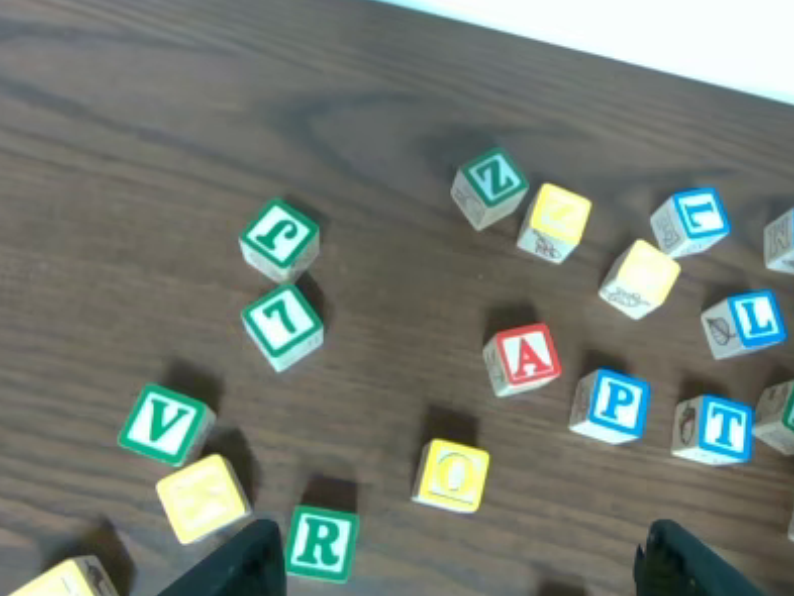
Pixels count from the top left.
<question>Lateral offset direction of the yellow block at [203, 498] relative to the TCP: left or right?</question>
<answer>Left.</answer>
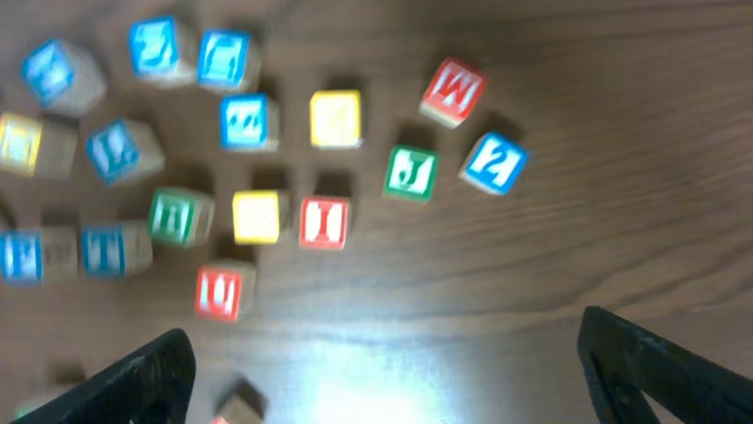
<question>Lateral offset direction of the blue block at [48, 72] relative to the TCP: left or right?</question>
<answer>Left.</answer>
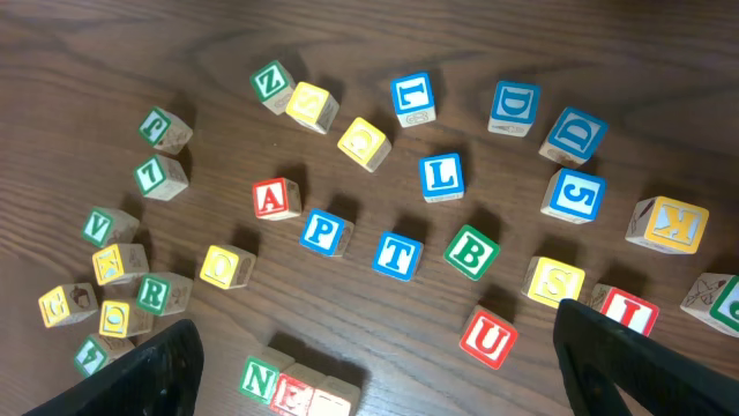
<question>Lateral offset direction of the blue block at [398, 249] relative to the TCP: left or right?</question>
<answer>Right.</answer>
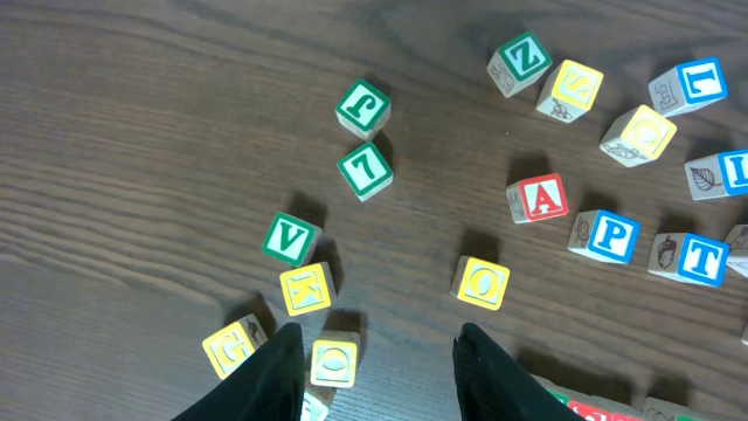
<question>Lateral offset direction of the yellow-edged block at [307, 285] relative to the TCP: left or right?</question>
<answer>Left.</answer>
